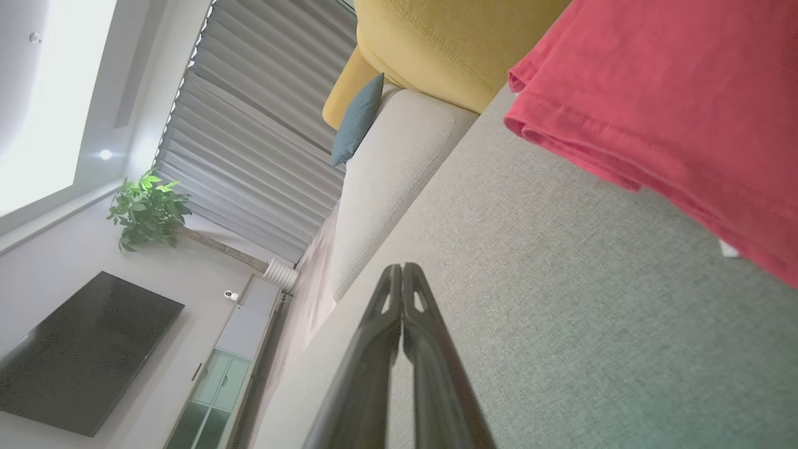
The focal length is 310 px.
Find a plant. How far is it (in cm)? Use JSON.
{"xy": [147, 208], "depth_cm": 297.2}
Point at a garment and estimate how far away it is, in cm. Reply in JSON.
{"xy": [673, 106], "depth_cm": 11.0}
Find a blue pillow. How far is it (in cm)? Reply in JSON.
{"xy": [358, 118], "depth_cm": 166.3}
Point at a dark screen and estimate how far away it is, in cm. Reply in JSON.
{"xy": [81, 349], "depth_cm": 203.6}
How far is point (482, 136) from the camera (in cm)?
36.3
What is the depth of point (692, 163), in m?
0.103
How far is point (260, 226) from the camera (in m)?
4.140
